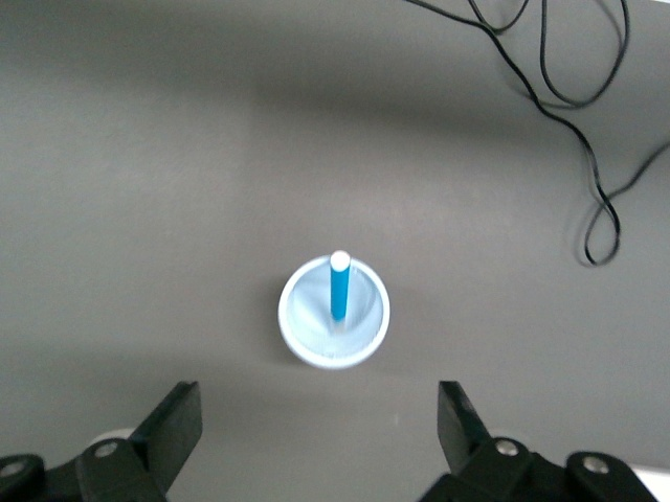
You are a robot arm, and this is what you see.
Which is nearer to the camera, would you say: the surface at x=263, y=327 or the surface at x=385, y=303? surface at x=385, y=303
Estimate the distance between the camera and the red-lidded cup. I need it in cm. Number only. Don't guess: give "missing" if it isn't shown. missing
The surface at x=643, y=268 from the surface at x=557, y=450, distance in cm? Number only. 22.3
